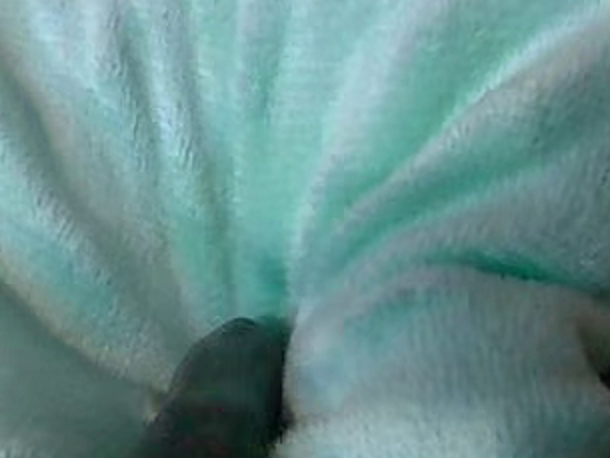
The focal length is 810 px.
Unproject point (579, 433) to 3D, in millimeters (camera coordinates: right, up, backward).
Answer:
(21, -15, -59)

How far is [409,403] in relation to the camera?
0.195 feet

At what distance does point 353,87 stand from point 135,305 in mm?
38

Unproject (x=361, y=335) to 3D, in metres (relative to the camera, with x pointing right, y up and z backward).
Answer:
(0.005, -0.009, -0.067)

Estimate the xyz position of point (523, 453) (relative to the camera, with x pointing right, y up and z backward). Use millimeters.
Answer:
(16, -16, -56)

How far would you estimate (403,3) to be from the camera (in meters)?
0.094

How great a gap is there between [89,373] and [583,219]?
0.059 m

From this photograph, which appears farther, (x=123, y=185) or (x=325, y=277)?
(x=123, y=185)

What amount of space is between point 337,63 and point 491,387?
0.171 ft

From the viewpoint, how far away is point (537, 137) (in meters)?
0.073

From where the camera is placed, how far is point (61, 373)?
3.65 inches

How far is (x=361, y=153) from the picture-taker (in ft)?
0.298

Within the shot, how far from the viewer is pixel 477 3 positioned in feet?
0.285

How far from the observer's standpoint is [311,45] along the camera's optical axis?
102mm

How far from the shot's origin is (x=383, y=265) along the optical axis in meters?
0.073

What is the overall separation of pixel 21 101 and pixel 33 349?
1.45 inches

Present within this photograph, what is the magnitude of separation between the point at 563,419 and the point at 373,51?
51 mm

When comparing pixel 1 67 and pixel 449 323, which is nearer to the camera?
pixel 449 323

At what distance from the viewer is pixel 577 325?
0.066 meters

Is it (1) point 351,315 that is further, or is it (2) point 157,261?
(2) point 157,261

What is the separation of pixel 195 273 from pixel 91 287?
13 mm
